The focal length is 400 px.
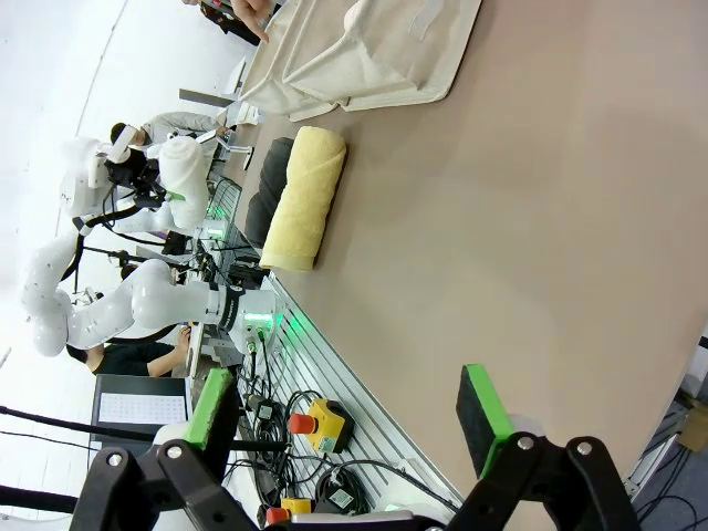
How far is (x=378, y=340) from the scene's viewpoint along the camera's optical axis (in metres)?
0.426

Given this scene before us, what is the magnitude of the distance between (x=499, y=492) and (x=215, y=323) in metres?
1.059

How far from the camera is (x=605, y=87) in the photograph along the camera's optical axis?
23.7 cm

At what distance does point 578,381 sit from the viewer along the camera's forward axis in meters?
0.227

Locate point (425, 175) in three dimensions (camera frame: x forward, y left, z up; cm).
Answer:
(41.1, -7.4, 10.3)

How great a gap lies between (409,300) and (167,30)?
5621 millimetres

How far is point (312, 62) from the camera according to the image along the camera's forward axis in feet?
1.405

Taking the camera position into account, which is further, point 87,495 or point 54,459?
point 54,459

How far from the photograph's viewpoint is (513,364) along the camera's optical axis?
275mm

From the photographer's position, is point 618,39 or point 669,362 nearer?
point 669,362

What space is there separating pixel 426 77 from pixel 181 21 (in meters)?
5.518

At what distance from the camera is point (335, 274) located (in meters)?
0.539

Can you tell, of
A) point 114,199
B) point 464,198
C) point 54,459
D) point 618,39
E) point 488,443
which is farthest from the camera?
point 54,459

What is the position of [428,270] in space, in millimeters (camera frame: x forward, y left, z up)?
(379, -70, 2)

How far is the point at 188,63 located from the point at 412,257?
542.8cm

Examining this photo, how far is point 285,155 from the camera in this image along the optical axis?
0.692 m

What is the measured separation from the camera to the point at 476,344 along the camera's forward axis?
12.22 inches
